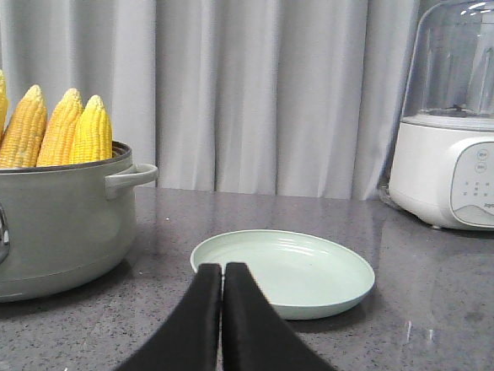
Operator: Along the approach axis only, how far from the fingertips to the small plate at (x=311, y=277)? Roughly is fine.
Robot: The forward distance from the fingertips along the gripper's pointing direction to the small plate at (x=311, y=277) is 30 cm.
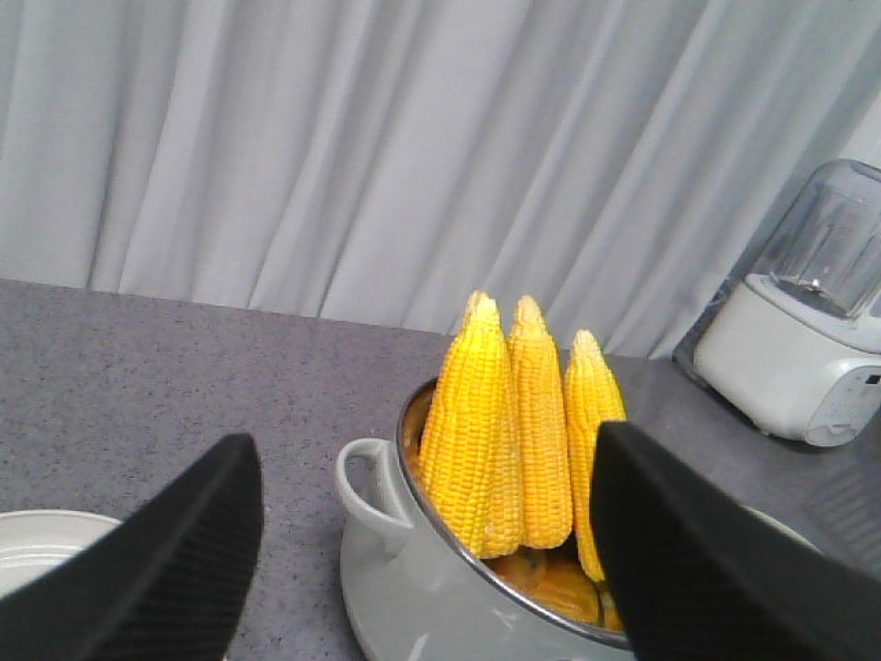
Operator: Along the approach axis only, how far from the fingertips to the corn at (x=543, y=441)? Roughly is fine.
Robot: The forward distance from the fingertips along the gripper's pointing direction to the corn at (x=543, y=441) is 32 cm.
